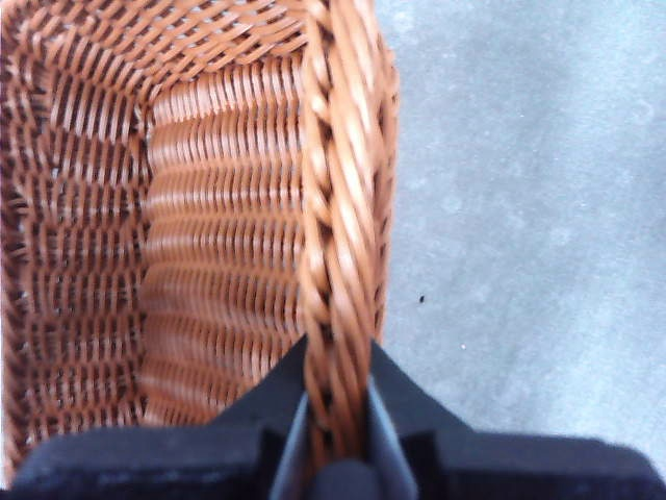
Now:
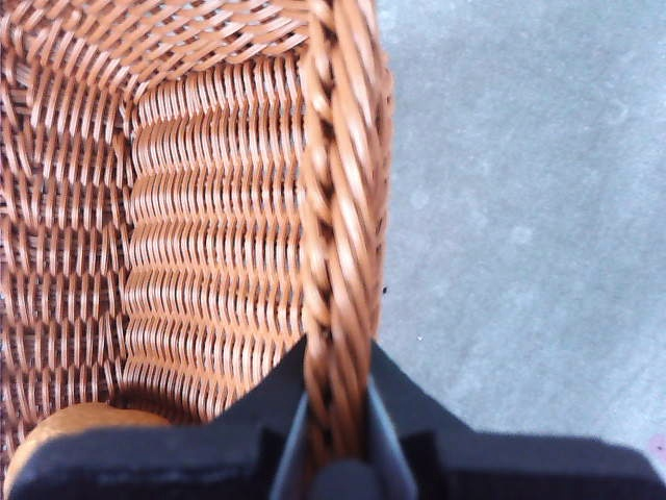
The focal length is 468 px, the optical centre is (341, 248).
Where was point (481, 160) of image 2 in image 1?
[513, 163]
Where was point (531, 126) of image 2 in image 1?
[560, 127]
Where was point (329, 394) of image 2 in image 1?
on the gripper
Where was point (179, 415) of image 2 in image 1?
hidden
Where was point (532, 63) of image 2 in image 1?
[556, 64]
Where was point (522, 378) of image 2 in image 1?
[572, 381]
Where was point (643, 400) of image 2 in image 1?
out of view
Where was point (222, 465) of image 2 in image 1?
on the gripper
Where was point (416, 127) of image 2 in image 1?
[443, 130]
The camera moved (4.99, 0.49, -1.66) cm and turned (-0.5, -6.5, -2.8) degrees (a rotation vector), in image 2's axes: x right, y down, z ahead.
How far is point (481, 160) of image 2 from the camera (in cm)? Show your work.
Same point in image 1: (513, 163)
Lens distortion: small
Without the rotation = (513, 163) rotated by (0.5, 6.5, 2.8) degrees = (581, 165)
Shift in x = 581 − 481 = 100 px
Pixels from centre = 581 − 341 = 240 px
Depth = (focal length × move right − pixels from centre × move ahead) ÷ shift = (468 × 4.99 − 240 × (-1.66)) ÷ 100 = (2335.32 − (-398.4)) ÷ 100 = 2733.72 ÷ 100 = 27.3 cm
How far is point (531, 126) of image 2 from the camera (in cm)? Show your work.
Same point in image 1: (560, 127)
Lens distortion: small
Without the rotation = (560, 127) rotated by (0.5, 6.5, 2.8) degrees = (636, 128)
Shift in x = 636 − 531 = 105 px
Pixels from centre = 636 − 341 = 295 px
Depth = (focal length × move right − pixels from centre × move ahead) ÷ shift = (468 × 4.99 − 295 × (-1.66)) ÷ 105 = (2335.32 − (-489.7)) ÷ 105 = 2825.02 ÷ 105 = 26.9 cm
